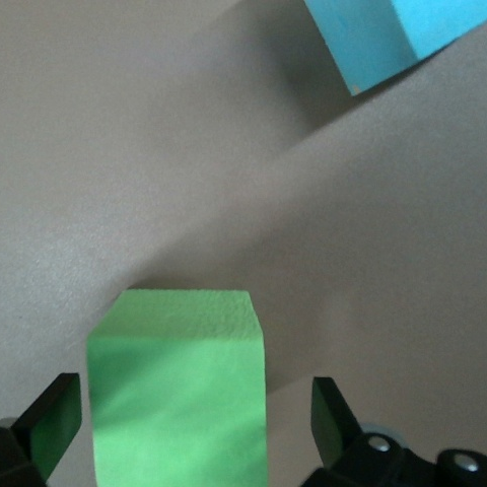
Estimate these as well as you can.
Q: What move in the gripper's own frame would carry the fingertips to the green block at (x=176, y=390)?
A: 0.5 cm to the left, 1.8 cm up, 3.2 cm back
